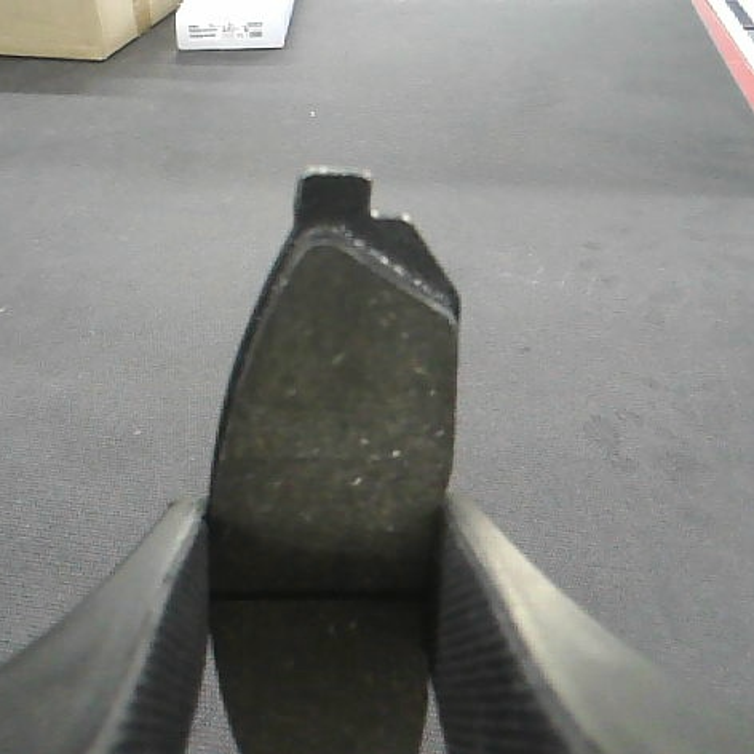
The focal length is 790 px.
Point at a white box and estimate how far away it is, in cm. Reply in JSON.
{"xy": [211, 24], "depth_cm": 101.9}
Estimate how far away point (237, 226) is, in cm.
67.1
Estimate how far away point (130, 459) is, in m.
0.455
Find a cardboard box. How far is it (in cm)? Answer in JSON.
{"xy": [16, 27], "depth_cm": 101.2}
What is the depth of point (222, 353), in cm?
53.1
